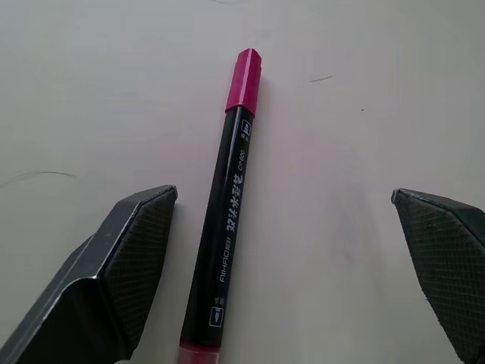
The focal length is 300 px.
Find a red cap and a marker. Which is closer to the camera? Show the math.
Red cap: at (245, 85), depth ~ 11.8 cm
Marker: at (201, 337), depth ~ 8.5 cm
Compare the depths: 8.5 < 11.8
Closer to the camera: marker
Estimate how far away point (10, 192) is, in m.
0.093
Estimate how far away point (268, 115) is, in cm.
12.9
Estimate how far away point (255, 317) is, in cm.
9.9
